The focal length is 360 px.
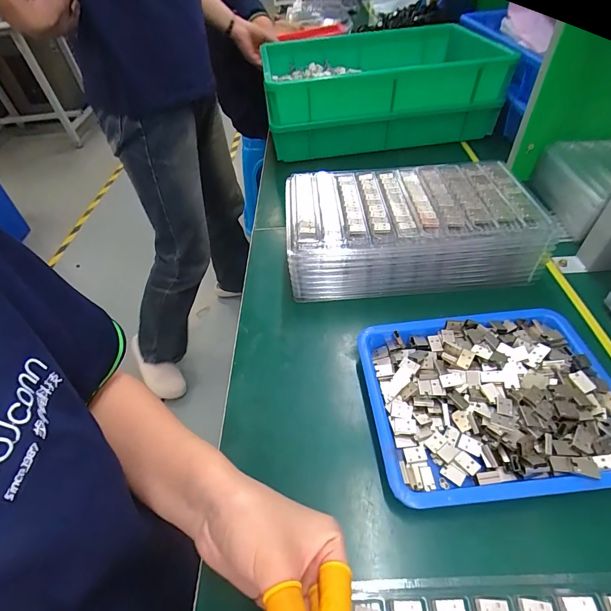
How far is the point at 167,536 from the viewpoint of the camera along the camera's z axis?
0.250 m

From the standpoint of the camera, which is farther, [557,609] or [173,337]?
[173,337]

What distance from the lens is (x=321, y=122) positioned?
2.101 ft

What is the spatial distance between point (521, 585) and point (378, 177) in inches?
17.14

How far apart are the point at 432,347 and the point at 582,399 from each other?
127 mm

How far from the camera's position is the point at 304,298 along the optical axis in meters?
0.447

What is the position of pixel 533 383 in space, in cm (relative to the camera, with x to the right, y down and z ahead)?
(19.8, 6.8, 31.1)

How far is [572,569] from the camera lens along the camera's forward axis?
254 millimetres

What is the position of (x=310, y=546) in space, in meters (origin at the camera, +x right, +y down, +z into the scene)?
(0.003, 0.141, 0.210)

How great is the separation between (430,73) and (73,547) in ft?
2.343

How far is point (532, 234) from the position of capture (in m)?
0.388

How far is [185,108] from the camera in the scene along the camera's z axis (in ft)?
2.388

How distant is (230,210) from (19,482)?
1083mm

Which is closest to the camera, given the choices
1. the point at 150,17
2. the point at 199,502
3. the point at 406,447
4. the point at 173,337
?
the point at 199,502

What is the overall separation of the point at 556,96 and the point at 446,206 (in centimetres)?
26.6

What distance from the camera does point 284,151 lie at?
2.288 feet

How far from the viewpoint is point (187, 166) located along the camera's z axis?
87.1 centimetres

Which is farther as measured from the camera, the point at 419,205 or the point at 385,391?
the point at 419,205

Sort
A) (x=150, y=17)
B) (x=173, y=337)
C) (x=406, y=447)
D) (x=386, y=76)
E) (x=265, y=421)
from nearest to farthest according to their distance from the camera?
(x=406, y=447) < (x=265, y=421) < (x=386, y=76) < (x=150, y=17) < (x=173, y=337)

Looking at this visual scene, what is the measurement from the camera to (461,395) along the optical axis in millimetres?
325

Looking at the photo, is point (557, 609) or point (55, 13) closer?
point (557, 609)

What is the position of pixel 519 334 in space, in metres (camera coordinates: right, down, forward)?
(0.215, 0.029, 0.360)

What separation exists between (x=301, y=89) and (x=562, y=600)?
71.9 centimetres
